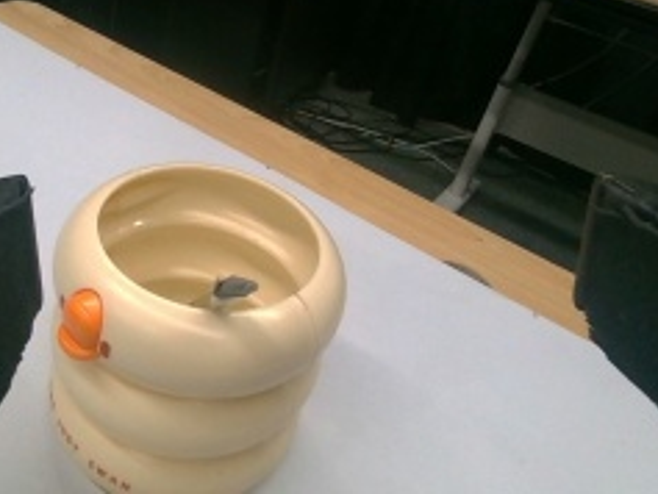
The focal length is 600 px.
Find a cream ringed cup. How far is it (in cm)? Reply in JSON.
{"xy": [198, 314], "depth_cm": 18.0}
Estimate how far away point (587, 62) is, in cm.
170.4
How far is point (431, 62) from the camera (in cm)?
210.7
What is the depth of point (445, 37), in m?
2.063
